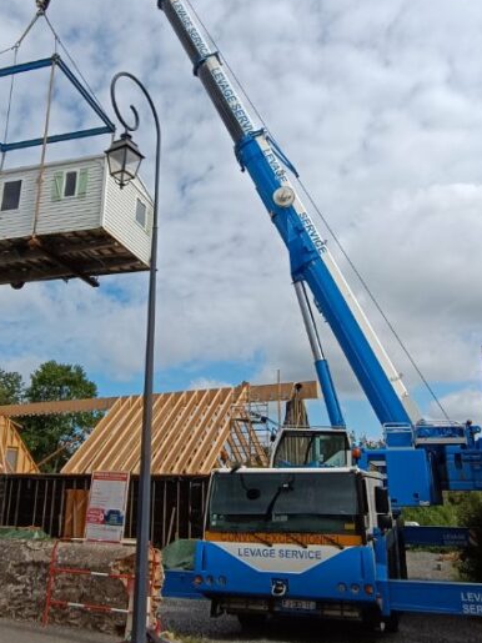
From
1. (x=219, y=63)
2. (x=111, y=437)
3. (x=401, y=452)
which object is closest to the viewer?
(x=401, y=452)

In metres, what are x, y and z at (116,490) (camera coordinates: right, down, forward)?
(-2.05, 2.73, 10.83)

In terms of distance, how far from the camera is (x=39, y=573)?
8750mm

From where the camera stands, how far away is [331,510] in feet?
28.6

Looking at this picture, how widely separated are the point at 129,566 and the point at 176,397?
1396 centimetres

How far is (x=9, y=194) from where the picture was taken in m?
12.6

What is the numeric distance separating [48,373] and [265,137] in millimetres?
47627

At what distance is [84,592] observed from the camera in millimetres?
8441

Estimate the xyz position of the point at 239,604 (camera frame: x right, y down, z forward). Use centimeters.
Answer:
(-6, 366, 886)

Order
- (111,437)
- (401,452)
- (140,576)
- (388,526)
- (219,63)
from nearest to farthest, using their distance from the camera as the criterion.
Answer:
1. (140,576)
2. (388,526)
3. (401,452)
4. (219,63)
5. (111,437)

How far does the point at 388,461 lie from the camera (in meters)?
11.7

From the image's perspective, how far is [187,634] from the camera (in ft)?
30.3

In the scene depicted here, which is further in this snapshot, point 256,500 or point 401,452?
point 401,452

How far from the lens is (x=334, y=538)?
28.0 ft

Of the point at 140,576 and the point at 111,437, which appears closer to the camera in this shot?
the point at 140,576

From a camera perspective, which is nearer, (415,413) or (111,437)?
(415,413)

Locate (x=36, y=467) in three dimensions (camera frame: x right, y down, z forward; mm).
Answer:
(-9058, 6398, 28970)

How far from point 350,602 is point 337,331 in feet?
19.1

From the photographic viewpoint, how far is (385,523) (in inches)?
359

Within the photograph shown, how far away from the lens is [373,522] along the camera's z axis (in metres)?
9.06

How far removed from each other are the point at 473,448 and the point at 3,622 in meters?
8.38

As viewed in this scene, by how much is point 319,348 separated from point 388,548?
4367 mm

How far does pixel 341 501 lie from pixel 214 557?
1824 millimetres
